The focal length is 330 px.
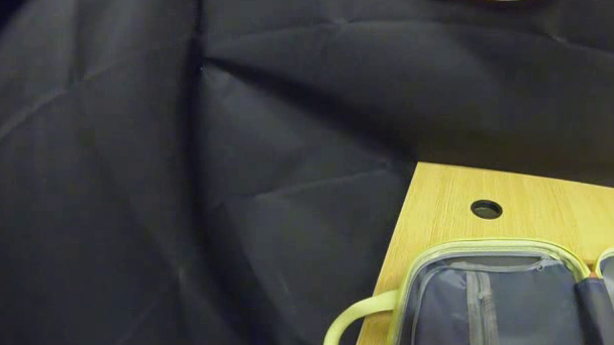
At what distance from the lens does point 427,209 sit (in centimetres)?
50.3

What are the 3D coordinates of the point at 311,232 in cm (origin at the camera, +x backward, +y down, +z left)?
(-69.1, 14.6, -0.8)

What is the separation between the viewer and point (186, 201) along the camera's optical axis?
1.982 feet

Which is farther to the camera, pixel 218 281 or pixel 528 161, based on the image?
pixel 218 281

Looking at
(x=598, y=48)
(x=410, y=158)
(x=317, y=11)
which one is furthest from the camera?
(x=410, y=158)

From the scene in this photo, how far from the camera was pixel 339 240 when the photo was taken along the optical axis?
2.293 ft

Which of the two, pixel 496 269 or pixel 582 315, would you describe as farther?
pixel 496 269

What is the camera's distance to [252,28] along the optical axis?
1.682ft

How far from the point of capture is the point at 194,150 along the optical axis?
60.3cm

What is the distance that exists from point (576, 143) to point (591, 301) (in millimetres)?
353

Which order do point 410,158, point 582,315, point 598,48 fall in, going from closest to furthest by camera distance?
1. point 582,315
2. point 598,48
3. point 410,158

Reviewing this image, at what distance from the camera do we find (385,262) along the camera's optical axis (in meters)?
0.408

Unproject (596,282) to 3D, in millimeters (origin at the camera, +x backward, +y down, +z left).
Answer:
(-222, 128, -303)

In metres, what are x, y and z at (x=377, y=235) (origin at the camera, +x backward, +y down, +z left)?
(-0.688, 0.158, -0.153)

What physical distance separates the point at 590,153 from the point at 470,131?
23.7cm

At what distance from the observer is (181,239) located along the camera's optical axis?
23.31 inches

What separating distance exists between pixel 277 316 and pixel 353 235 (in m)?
0.334

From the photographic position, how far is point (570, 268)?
0.879ft

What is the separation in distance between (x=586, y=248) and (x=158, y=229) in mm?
740

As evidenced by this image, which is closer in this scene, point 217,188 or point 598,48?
point 598,48

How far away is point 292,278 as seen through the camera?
0.732 m

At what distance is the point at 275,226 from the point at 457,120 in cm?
43.6

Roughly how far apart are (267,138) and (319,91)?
144 millimetres
